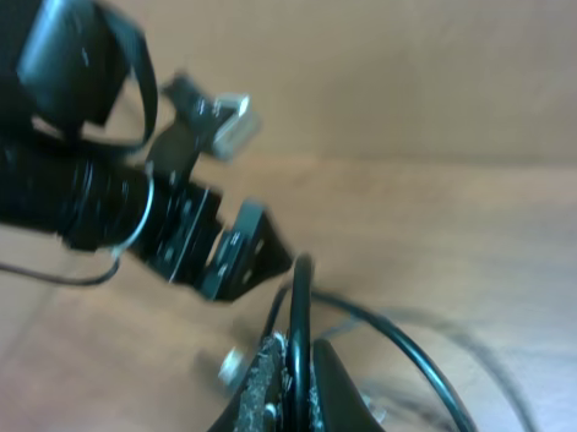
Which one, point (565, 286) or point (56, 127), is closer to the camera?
point (56, 127)

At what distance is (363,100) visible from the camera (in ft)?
1.975

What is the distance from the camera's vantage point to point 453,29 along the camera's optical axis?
44.8 centimetres

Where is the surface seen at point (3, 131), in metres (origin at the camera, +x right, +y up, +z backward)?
(-0.133, 0.040, -0.190)

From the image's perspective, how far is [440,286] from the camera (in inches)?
20.48

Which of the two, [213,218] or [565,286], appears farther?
[565,286]

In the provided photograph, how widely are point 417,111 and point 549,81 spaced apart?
0.173 metres

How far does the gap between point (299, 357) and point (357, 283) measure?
0.510 metres

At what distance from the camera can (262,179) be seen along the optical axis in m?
0.801

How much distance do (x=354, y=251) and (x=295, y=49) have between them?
31.3 cm

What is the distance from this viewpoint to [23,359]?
80.8 centimetres

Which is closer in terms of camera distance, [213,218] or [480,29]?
[213,218]

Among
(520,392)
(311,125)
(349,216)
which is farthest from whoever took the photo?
(311,125)

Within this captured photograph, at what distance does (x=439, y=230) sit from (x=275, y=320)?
0.276 m

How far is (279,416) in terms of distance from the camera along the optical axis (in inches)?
2.45

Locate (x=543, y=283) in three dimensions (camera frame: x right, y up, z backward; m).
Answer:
(0.310, -0.082, -0.465)

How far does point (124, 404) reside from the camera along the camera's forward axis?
640 mm

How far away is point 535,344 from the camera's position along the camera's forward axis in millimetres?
435

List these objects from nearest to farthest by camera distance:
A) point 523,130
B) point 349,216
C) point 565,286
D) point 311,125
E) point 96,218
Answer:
1. point 96,218
2. point 565,286
3. point 523,130
4. point 349,216
5. point 311,125

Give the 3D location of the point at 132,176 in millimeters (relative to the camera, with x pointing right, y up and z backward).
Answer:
(-92, 23, -241)

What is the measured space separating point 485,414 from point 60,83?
0.484 meters

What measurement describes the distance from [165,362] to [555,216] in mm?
615

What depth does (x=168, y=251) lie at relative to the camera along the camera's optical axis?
251 millimetres
